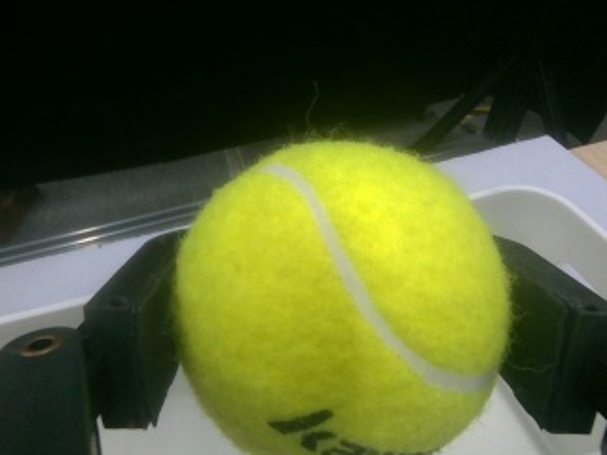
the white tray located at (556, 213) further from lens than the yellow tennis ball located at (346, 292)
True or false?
True.
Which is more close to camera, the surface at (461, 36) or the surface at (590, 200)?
The surface at (590, 200).
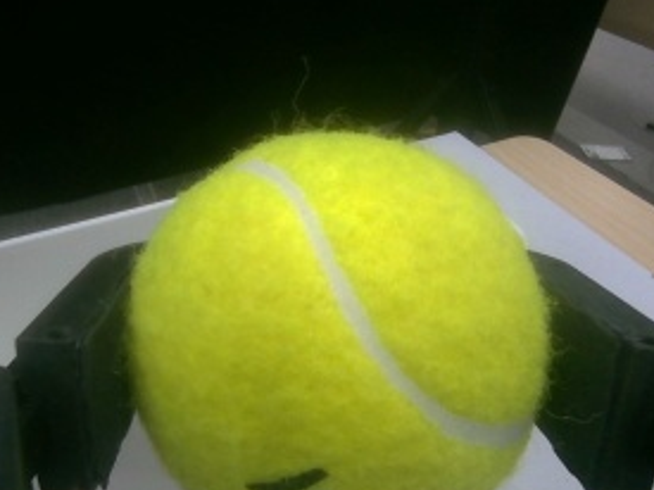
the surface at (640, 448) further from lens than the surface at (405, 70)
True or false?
False.
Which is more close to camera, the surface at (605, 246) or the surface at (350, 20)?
The surface at (605, 246).
